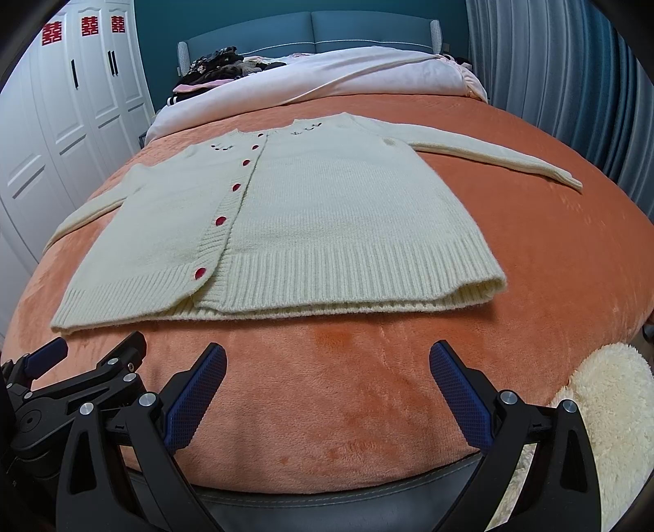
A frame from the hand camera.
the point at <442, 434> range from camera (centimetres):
11.0
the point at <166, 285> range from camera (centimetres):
18.6
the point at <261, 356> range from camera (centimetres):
15.2
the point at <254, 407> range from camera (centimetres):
13.0
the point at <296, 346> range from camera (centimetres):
15.6
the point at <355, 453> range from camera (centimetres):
10.9
